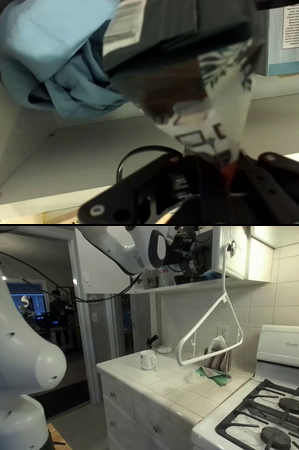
Q: What is the distance between the camera and point <72, 51>?
A: roughly 24.6 cm
Q: Tell me the distance from the viewpoint to point <190, 136>.
A: roughly 8.3 cm
Q: the depth at point <72, 103>?
A: roughly 29.9 cm
Q: What's the distance to point <149, 192> from the camera position?
A: roughly 9.9 cm
Q: Report the depth value at point <86, 44>.
A: roughly 25.5 cm
Q: How far is point <270, 46> from where the picture was taken?
A: roughly 30.6 cm
Q: How far is point <109, 120> from me, looking through this camera?
A: roughly 48.6 cm
